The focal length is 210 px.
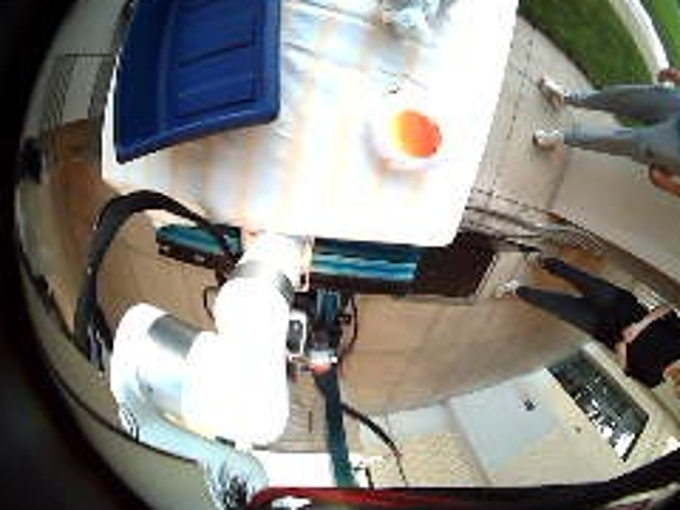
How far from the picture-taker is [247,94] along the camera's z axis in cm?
22.2

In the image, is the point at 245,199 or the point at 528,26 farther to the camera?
the point at 528,26

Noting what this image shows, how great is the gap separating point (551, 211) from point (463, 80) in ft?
5.180

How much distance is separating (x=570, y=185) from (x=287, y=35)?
193.9 centimetres

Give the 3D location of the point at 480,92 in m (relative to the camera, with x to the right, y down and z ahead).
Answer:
(0.199, -0.238, 0.205)

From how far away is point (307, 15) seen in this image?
0.558 feet

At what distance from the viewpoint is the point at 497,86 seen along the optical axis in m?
0.196

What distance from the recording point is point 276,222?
0.320m

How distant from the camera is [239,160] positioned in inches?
10.79

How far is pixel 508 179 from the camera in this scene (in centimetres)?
93.4

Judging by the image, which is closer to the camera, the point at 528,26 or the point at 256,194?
the point at 256,194

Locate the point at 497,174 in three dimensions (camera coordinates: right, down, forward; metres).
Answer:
(0.881, -0.428, 0.921)

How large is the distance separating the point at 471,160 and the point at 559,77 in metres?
1.496

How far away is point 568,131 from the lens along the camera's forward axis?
1.939 ft

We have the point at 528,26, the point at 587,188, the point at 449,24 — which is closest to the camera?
the point at 449,24

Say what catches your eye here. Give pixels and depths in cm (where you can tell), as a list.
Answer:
- white cloth (298, 160): 27.4 cm
- paved floor (468, 315)
- grey-blue plush toy (412, 4)
- blue container (199, 38)

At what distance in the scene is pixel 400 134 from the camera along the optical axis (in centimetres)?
25.0

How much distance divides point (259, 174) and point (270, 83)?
12.1 cm
